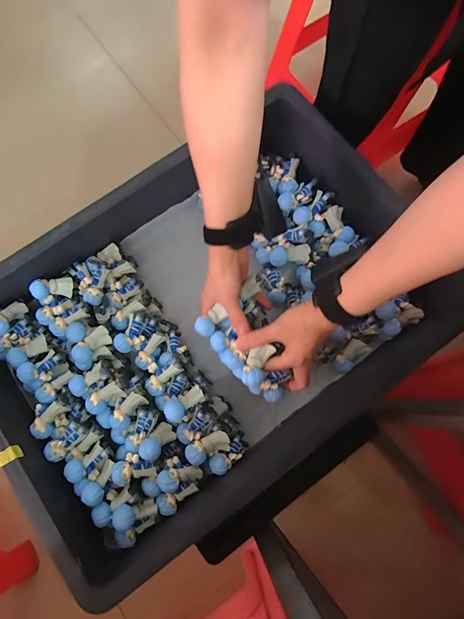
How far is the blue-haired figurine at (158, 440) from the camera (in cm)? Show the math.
Opposite edges: (141, 457), (172, 426)
Real size: about 5.7 cm
Size in pixels = sqrt((172 - 141)^2 + (457 - 426)^2) = 44 px
Focal length: about 340 px
Depth = focal length * real size / size in pixels = 340 * 5.7 / 44 = 44.0 cm
